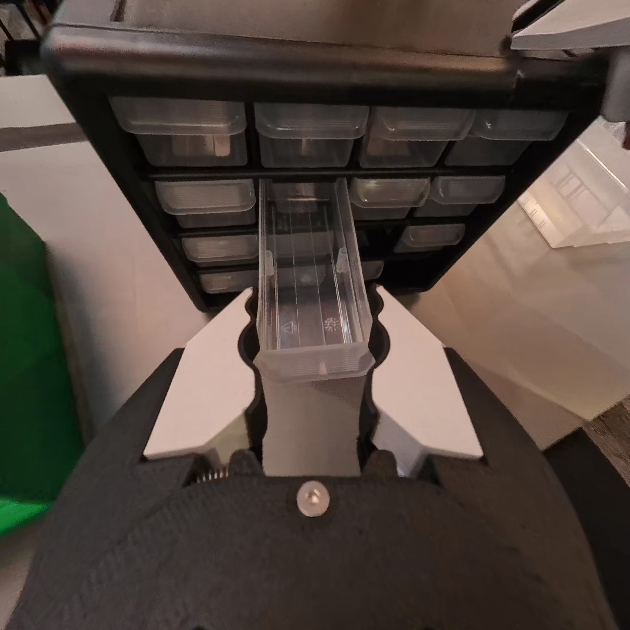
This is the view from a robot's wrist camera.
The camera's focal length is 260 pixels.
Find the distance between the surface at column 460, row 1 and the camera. 147 mm
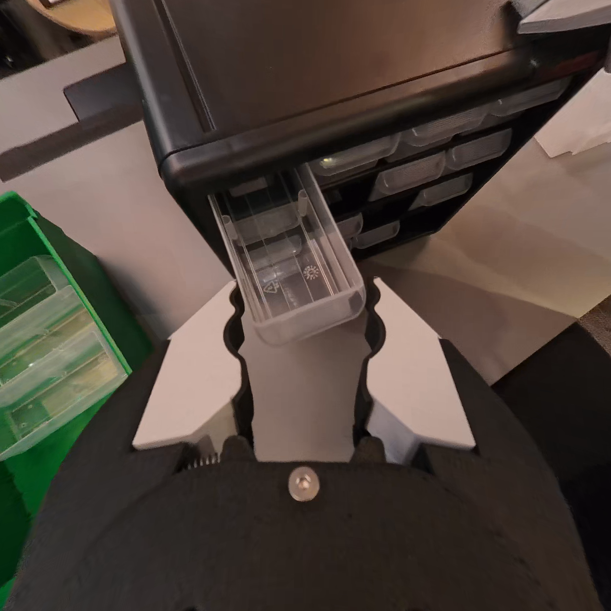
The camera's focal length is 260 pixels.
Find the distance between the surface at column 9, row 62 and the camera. 1228 mm
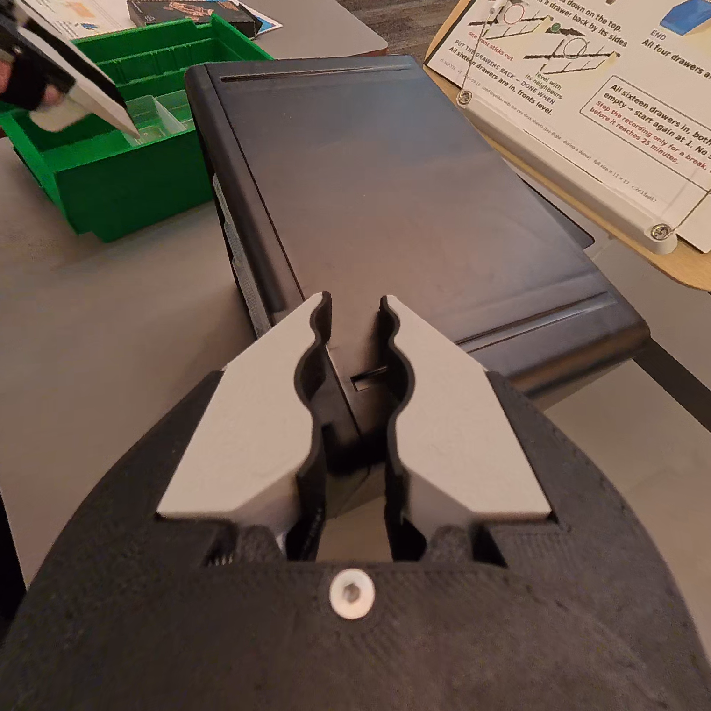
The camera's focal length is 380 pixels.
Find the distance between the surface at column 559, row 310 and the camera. 166 mm
